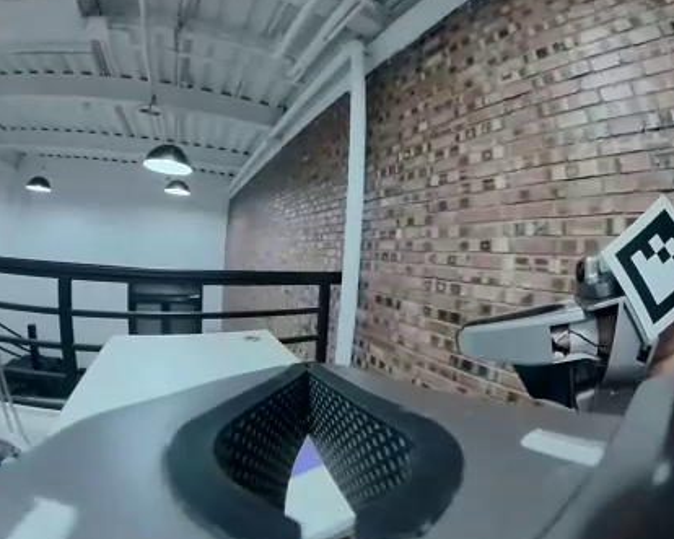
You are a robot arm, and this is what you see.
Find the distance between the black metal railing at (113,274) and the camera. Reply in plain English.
The depth of the black metal railing at (113,274) is 0.87 m.
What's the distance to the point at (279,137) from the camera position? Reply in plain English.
From the look of it, the point at (279,137) is 2.83 m from the camera.
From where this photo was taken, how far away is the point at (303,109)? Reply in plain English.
The point at (303,109) lies at roughly 2.27 m from the camera.
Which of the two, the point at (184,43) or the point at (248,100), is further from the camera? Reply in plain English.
Of the point at (184,43) and the point at (248,100), the one farther from the camera is the point at (248,100).
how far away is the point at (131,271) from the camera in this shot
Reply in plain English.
Looking through the camera, the point at (131,271) is about 0.91 m away.
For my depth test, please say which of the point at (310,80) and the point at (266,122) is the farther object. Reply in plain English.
In this photo, of the point at (310,80) and the point at (266,122), the more distant one is the point at (266,122).
